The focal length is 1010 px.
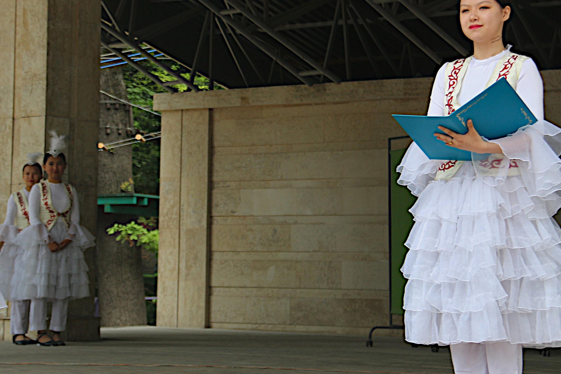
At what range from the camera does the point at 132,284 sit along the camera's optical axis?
24376 mm

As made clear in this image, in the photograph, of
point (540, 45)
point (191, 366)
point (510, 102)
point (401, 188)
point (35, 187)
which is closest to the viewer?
point (510, 102)

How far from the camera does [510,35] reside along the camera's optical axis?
16898 millimetres

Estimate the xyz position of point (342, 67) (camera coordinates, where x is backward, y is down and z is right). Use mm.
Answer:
(-20001, -2353, 1216)

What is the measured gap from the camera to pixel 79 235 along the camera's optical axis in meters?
10.7

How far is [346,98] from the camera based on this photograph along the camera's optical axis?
54.8 feet

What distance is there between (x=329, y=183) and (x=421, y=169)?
12503 millimetres

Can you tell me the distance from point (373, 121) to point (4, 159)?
7.08 metres

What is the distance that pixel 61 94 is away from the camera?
36.8 ft

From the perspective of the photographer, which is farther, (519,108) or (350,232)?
(350,232)

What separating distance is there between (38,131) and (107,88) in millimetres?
14585

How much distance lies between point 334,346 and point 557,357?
8.94ft

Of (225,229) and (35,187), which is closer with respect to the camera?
(35,187)

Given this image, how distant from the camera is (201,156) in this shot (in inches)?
702

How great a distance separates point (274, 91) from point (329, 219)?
2390 mm

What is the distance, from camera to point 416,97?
16147 mm

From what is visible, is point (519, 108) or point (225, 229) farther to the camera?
point (225, 229)

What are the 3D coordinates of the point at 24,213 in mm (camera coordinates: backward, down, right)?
(-10738, 287, -2755)

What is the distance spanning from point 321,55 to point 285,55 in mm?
690

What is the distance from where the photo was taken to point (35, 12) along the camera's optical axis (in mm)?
11170

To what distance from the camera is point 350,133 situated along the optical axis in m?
16.7

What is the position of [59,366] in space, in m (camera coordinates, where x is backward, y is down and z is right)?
(-7.57, 1.36, -1.67)

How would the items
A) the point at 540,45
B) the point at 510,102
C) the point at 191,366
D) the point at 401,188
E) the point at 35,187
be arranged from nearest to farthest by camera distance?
the point at 510,102 → the point at 191,366 → the point at 35,187 → the point at 401,188 → the point at 540,45
